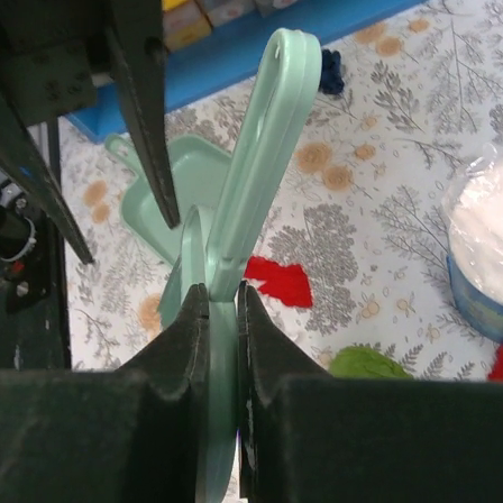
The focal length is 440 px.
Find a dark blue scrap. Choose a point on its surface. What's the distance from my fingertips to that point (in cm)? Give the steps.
Where the fingertips would meet: pixel (227, 295), depth: about 14.9 cm
Dark blue scrap: pixel (332, 82), depth: about 49.0 cm
Ahead = object depth - fingertip depth = 49.0 - 14.9 = 34.1 cm
Right of the fingertips: about 11.4 cm
Down from the fingertips: about -19.3 cm
Straight-line distance = sqrt(ahead^2 + right^2 + down^2) = sqrt(34.1^2 + 11.4^2 + (-19.3)^2) = 40.8 cm
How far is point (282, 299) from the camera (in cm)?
41.8
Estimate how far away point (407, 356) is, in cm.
35.3
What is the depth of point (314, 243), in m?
0.43
